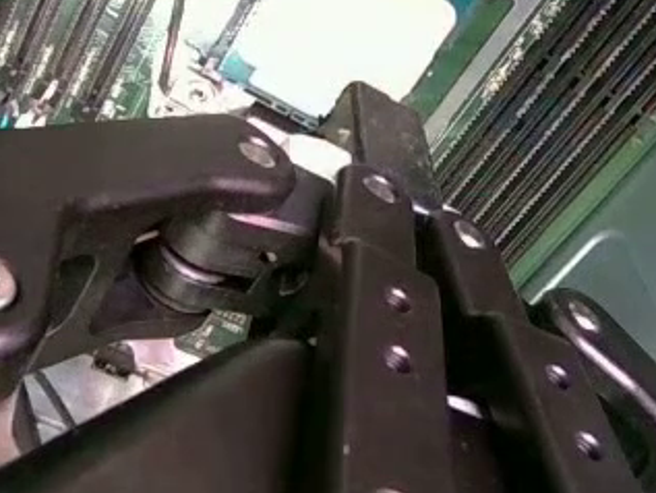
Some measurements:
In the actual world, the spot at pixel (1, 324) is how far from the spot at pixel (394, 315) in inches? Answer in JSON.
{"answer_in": 1.6}
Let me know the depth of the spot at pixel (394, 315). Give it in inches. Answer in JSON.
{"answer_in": 3.5}
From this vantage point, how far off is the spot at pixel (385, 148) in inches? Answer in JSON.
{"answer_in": 5.5}
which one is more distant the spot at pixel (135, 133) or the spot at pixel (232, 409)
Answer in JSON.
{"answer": "spot at pixel (135, 133)"}
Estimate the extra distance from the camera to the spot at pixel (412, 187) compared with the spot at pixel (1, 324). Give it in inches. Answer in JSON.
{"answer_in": 2.6}
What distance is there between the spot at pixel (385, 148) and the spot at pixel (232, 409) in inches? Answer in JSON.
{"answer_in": 2.9}
